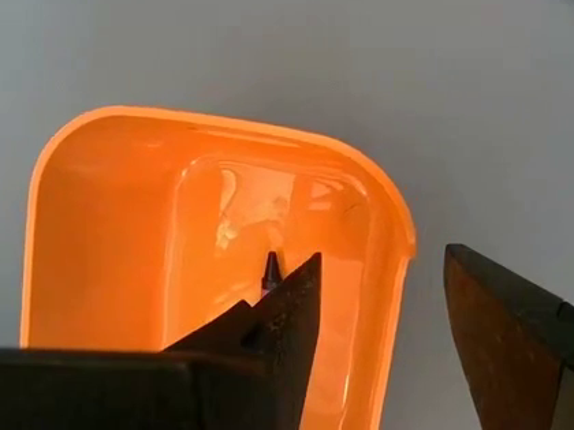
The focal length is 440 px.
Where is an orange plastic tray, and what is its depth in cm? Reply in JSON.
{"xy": [174, 191], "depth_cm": 16.8}
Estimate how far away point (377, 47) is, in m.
0.157
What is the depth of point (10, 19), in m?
0.183
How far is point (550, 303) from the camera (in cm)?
7.3
